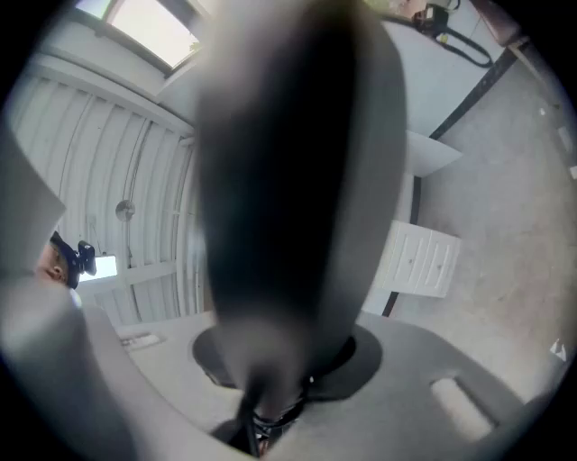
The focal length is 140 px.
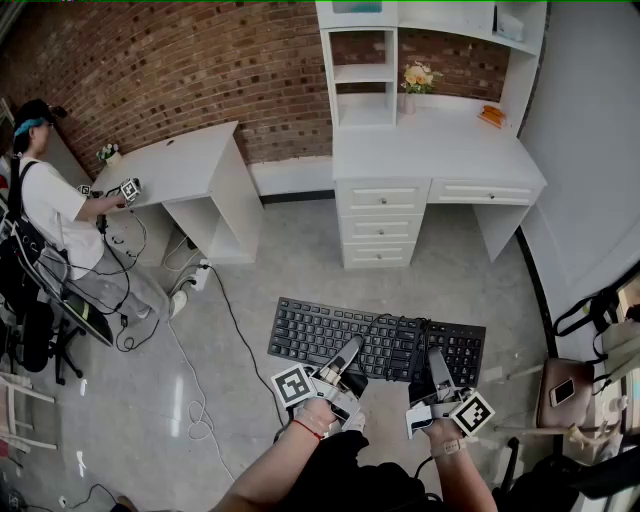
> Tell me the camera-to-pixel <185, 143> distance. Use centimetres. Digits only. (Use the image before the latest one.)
140.1
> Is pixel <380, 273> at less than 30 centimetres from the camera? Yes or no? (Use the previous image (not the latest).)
no
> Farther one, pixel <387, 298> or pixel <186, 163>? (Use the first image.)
pixel <186, 163>
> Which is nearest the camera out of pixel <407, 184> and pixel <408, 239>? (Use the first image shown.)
pixel <408, 239>
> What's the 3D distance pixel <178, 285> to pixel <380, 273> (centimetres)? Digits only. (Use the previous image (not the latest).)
234.0
